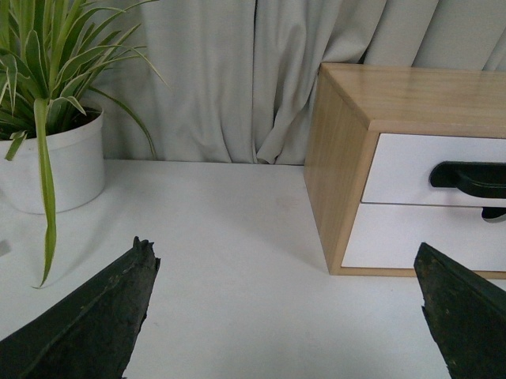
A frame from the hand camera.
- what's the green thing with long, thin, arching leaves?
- it's a leafy plant in a pot.
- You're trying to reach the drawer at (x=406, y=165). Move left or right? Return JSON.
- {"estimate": "right"}
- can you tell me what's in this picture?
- a white surface with a potted plant on the left, a wooden cabinet with white drawer fronts on the right, a pale curtain behind, and dark gripper fingers at the lower edges.
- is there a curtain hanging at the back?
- yes, there is.
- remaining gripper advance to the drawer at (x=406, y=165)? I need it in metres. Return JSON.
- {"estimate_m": 0.208}
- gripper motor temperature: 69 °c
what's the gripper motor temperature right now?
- the gripper motor is at 69 °c.
